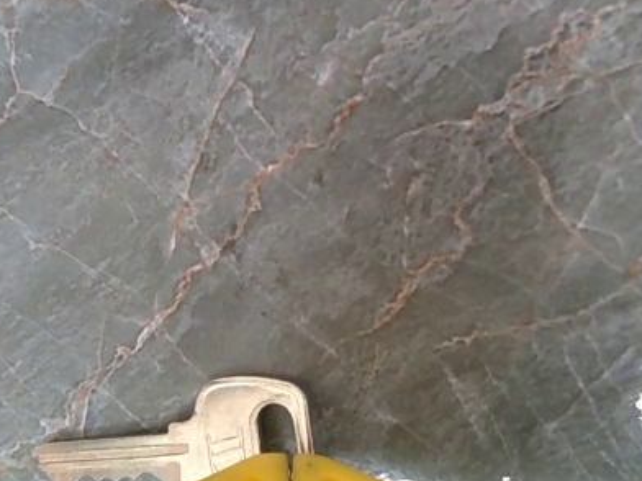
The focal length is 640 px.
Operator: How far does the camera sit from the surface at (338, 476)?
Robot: approximately 0.08 metres
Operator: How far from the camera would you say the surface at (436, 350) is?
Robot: approximately 0.10 metres
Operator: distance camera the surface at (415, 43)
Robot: approximately 0.09 metres
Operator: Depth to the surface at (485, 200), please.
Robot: approximately 0.09 metres
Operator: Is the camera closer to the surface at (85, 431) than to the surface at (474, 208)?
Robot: no
